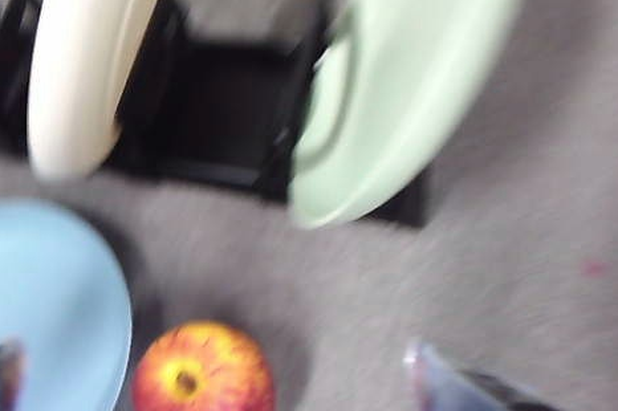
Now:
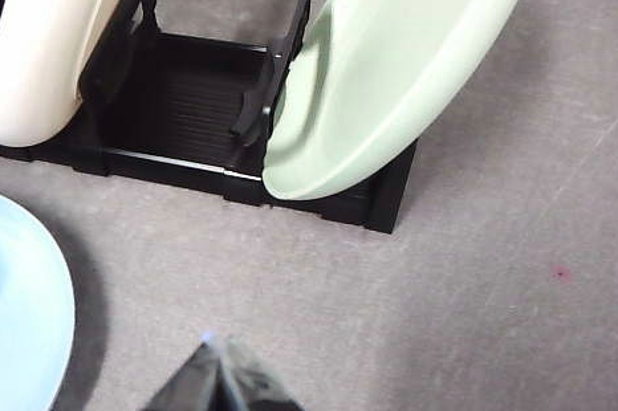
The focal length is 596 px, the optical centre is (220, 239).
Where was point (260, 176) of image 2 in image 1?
[287, 190]
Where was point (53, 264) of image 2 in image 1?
[111, 276]
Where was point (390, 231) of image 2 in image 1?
[421, 227]
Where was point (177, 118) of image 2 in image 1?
[217, 122]
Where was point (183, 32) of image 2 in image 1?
[220, 30]
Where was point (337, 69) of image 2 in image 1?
[368, 63]
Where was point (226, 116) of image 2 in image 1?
[263, 116]
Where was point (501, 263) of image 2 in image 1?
[532, 258]
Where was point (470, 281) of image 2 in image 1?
[498, 279]
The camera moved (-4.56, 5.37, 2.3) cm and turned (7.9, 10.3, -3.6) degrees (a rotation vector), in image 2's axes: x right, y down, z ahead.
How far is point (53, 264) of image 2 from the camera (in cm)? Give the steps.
In image 1: (111, 276)
Lens distortion: small
Corrected for the turn = (111, 276) rotated by (-7.9, -10.3, 3.6) degrees = (-13, 353)
Disparity in y = 353 - 264 = 89 px
Pixels from centre = 353 - 239 = 114 px
Depth = (focal length * move down - pixels from centre * move ahead) / disparity = (596 * 5.37 - 114 * 2.3) / 89 = (3200.52 - 262.2) / 89 = 2938.32 / 89 = 33.0 cm
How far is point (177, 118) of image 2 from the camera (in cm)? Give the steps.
In image 1: (217, 122)
Lens distortion: small
Corrected for the turn = (217, 122) rotated by (-7.9, -10.3, 3.6) degrees = (114, 201)
Disparity in y = 201 - 118 = 83 px
Pixels from centre = 201 - 239 = -38 px
Depth = (focal length * move down - pixels from centre * move ahead) / disparity = (596 * 5.37 - (-38) * 2.3) / 83 = (3200.52 - (-87.4)) / 83 = 3287.92 / 83 = 39.6 cm
